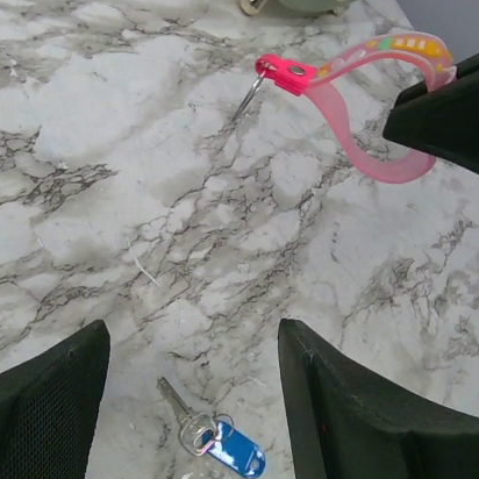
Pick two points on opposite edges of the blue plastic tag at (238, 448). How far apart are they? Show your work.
Physical size ≈ 2.2 cm
Opposite edges: (226, 466), (246, 437)
Apparent size = √((246 - 226)² + (466 - 437)²) = 35 px
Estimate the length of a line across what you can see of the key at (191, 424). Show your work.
Physical size ≈ 4.6 cm
Opposite edges: (160, 393), (212, 445)
Apparent size = √((212 - 160)² + (445 - 393)²) = 74 px
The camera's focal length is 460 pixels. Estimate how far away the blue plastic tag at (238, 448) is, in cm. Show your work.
Distance = focal length × physical size / apparent size = 460 × 2.2 / 35 = 28.9 cm
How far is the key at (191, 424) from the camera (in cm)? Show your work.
Distance = focal length × physical size / apparent size = 460 × 4.6 / 74 = 28.6 cm
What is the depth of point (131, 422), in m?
0.269
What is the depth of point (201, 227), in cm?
34.4
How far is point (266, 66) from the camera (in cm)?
18.7
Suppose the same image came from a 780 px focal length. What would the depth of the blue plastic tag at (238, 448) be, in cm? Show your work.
Distance = focal length × physical size / apparent size = 780 × 2.2 / 35 = 49.0 cm
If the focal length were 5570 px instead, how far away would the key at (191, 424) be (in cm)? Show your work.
Distance = focal length × physical size / apparent size = 5570 × 4.6 / 74 = 346.2 cm
